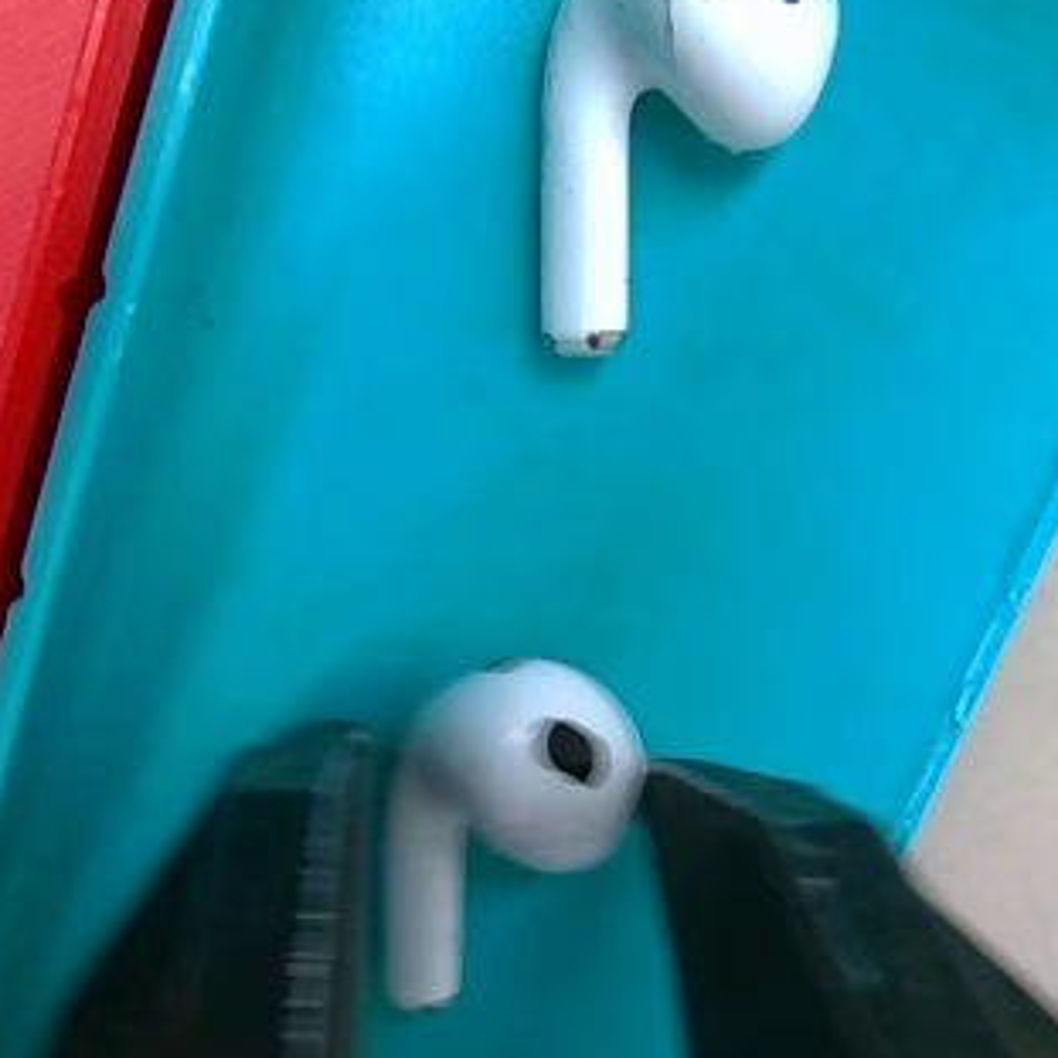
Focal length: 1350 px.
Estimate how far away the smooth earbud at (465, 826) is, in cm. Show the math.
True span ≈ 2.2 cm
Opposite edges: (386, 899), (610, 695)
Span in pixels = √((610 - 386)² + (899 - 695)²) = 303 px
Depth = focal length × true span / span in pixels = 1350 × 2.2 / 303 = 9.8 cm
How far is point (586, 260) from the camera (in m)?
0.095
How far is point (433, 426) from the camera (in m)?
0.100
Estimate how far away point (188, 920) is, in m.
0.071
